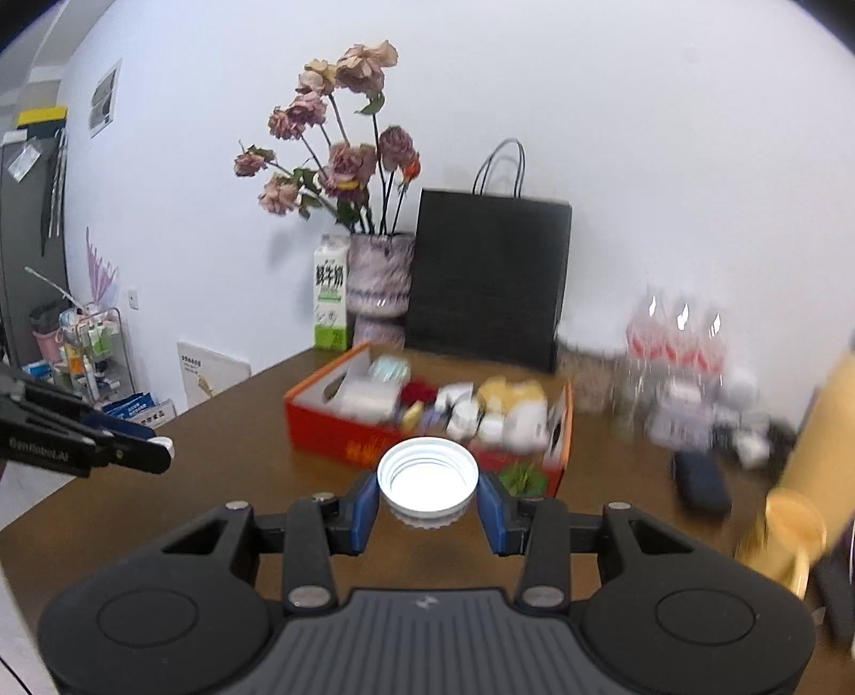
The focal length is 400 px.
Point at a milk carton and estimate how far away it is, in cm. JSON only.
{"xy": [331, 256], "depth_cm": 71.8}
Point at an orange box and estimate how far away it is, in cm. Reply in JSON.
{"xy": [316, 428], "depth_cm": 44.8}
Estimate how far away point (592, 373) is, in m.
0.580
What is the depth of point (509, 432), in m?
0.489
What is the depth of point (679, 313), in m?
0.558
